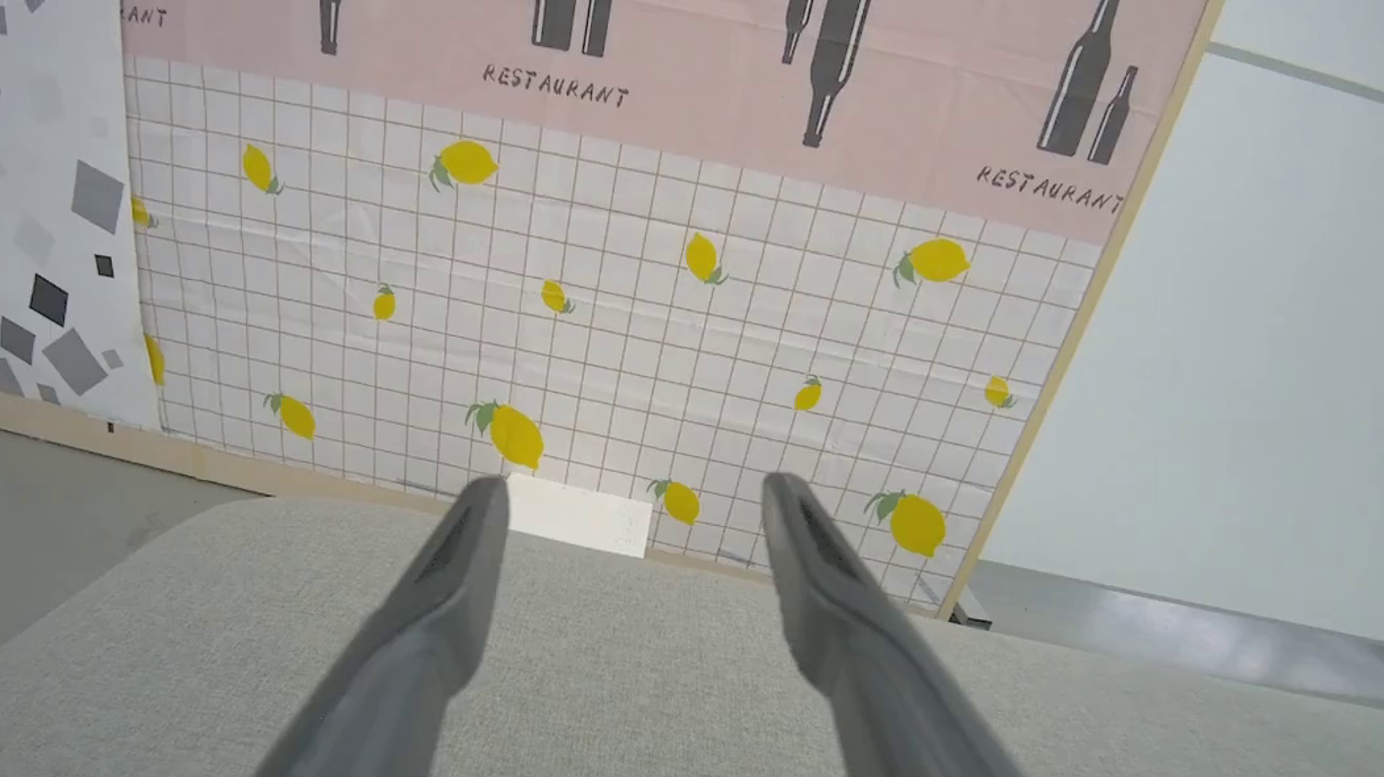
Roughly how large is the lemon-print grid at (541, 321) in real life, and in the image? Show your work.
Actual span: about 120.4 cm
Edges: (148, 232), (1022, 430)
Span in the image = sqrt((1022 - 148)^2 + (430 - 232)^2) = 896 px
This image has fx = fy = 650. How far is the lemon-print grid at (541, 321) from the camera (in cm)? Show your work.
Distance = focal length * actual span / span in the image = 650 * 120.4 / 896 = 87.3 cm
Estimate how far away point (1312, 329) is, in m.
0.887
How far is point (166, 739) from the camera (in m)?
0.250
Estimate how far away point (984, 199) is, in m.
0.733
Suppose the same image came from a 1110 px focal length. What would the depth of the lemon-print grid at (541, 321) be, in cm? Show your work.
Distance = focal length * actual span / span in the image = 1110 * 120.4 / 896 = 149.2 cm
